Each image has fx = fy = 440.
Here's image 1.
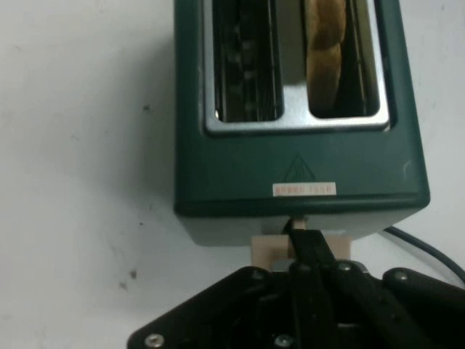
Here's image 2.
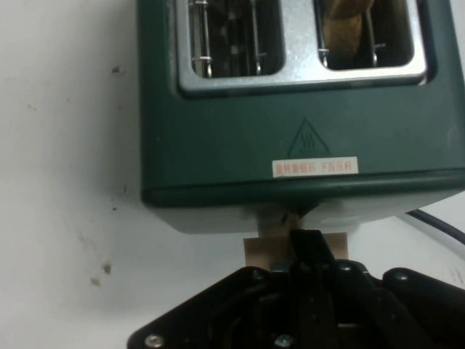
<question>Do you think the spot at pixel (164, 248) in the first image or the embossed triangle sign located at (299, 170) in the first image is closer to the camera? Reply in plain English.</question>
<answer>The embossed triangle sign located at (299, 170) in the first image, by the look of it.</answer>
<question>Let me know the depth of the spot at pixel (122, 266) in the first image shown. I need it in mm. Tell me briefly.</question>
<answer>Roughly 358 mm.</answer>
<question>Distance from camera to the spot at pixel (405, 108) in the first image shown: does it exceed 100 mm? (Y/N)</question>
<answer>Y</answer>
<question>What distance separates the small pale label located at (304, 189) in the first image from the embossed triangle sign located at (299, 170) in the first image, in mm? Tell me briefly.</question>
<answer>approx 10 mm</answer>
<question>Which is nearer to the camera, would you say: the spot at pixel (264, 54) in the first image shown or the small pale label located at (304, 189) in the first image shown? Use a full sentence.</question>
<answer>The small pale label located at (304, 189) in the first image shown is in front.</answer>
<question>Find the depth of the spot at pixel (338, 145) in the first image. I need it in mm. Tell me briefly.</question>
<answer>Roughly 217 mm from the viewpoint.</answer>
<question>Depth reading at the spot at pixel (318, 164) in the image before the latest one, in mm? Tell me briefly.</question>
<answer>215 mm, roughly.</answer>
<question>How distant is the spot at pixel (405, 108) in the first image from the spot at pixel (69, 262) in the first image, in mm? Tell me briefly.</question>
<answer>About 279 mm.</answer>
